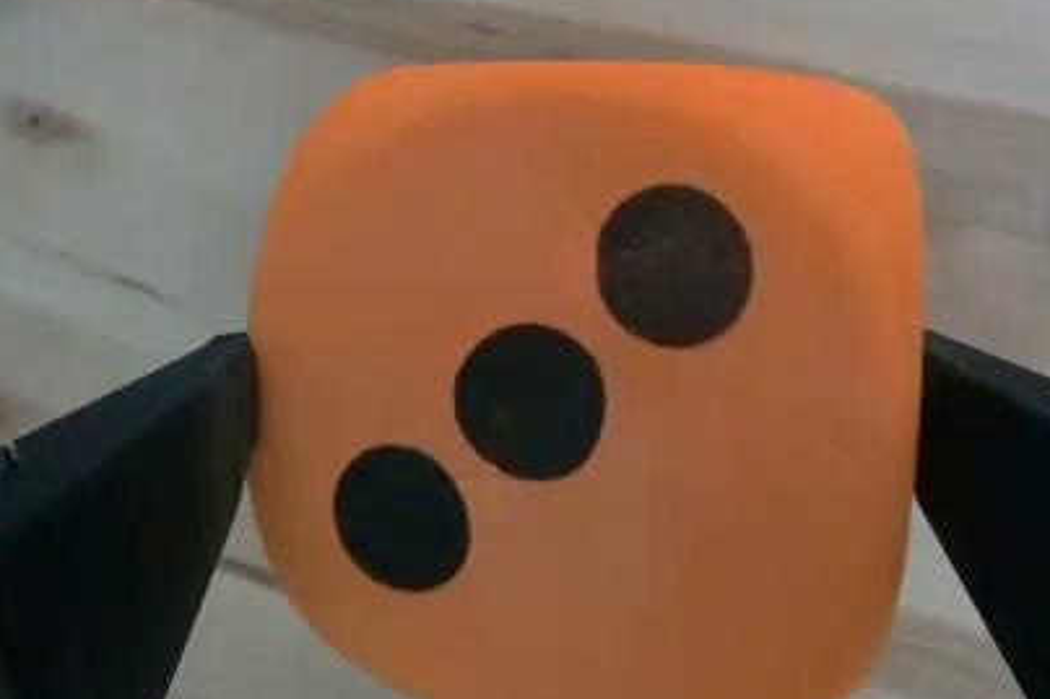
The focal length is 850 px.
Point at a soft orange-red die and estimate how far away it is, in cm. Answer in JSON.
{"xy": [588, 289], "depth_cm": 9.4}
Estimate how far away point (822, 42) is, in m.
0.169
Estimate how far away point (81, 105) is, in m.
0.184
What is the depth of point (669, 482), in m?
0.094
